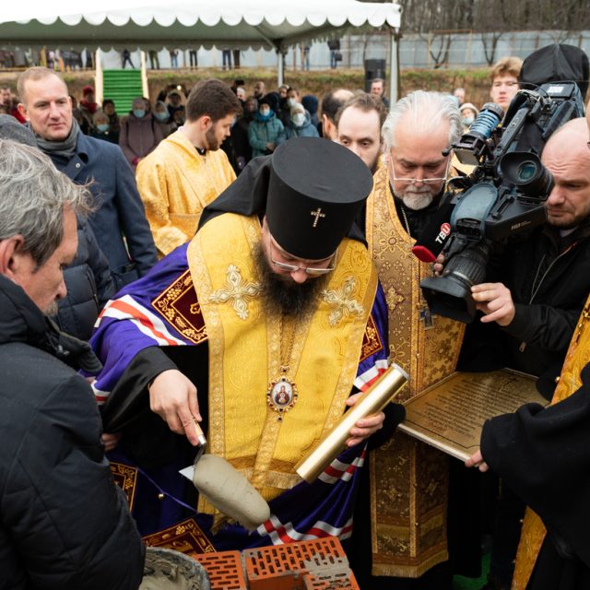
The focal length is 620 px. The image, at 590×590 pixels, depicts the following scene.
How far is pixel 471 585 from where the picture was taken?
3166 millimetres

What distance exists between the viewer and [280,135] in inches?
409

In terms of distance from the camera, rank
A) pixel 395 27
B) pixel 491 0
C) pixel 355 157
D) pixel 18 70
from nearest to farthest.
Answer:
pixel 355 157 → pixel 395 27 → pixel 18 70 → pixel 491 0

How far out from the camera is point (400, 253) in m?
2.64

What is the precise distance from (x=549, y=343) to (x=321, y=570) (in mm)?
1095

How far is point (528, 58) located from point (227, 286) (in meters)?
2.42

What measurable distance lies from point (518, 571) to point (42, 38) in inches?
429

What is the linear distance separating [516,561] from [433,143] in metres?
1.63

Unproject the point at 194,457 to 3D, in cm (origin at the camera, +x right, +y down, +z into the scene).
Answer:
(-37, 60, 230)

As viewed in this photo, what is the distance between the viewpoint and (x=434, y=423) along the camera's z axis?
2258 mm

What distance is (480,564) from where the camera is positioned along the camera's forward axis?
9.96 feet

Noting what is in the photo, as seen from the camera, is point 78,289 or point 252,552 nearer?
point 252,552

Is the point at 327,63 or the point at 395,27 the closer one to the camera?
the point at 395,27

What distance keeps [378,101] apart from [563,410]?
3005mm

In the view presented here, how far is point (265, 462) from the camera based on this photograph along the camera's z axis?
7.41 ft

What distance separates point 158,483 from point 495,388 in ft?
4.41

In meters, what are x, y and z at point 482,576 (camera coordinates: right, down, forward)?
(0.98, 1.47, 3.25)

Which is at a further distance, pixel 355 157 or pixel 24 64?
pixel 24 64

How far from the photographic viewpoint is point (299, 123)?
10.5m

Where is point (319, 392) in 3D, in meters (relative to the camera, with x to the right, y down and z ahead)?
(0.09, 0.36, 2.30)

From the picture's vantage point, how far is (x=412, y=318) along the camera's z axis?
265 cm

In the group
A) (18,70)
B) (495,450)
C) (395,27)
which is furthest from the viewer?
(18,70)

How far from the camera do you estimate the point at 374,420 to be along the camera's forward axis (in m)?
2.09
